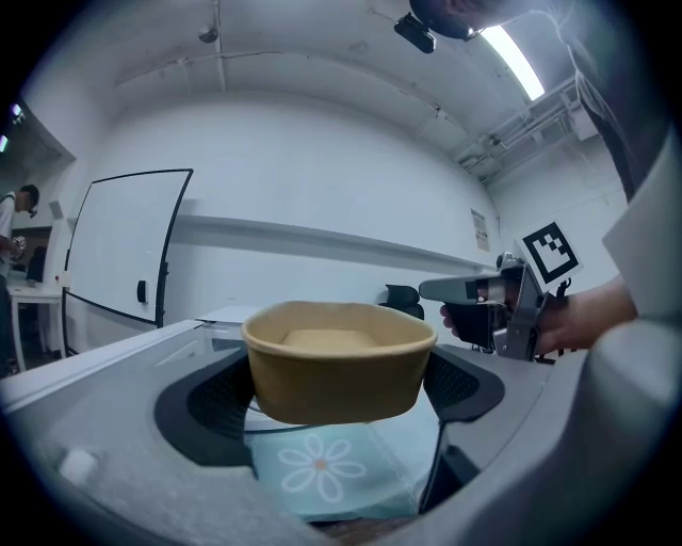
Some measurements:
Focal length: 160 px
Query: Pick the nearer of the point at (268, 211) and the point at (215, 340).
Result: the point at (215, 340)
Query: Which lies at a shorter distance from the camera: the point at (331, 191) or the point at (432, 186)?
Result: the point at (331, 191)
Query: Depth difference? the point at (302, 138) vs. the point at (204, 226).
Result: 18.1 cm
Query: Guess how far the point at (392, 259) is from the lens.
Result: 134.2 cm
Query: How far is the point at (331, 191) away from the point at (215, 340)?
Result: 113.8 cm
